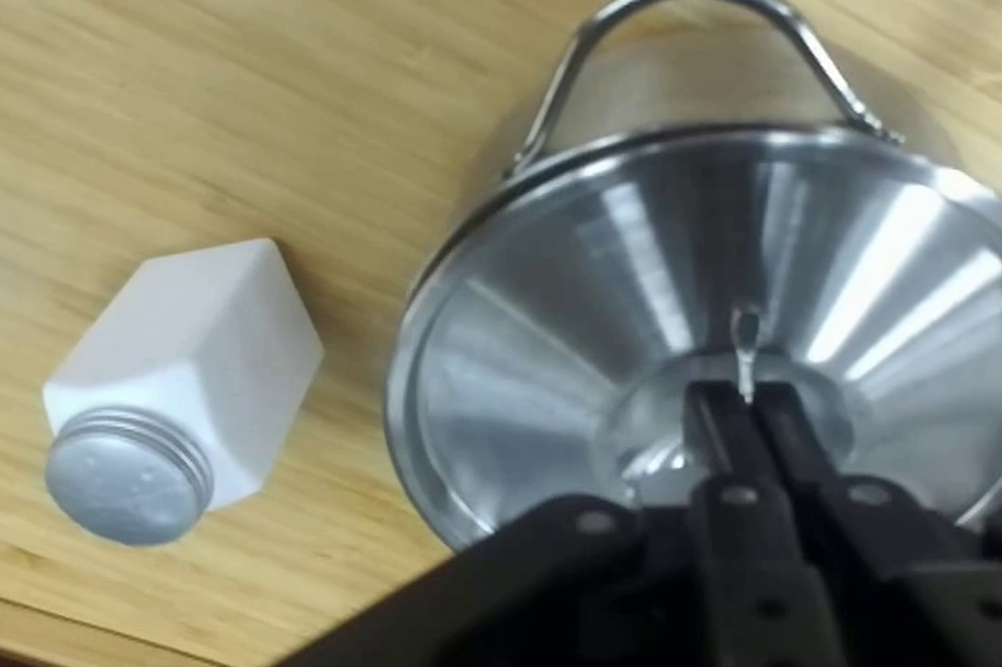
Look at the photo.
Given the silver lid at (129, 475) and the white shaker, the object that is smaller in reality is the silver lid.
The pot at (724, 229) sits, compared with the white shaker, to the right in the photo.
Toward the pot at (724, 229), the white shaker must move in the image in this vertical direction: up.
Which way the silver lid moves to reach the pot at (724, 229), left or right in the image: right.
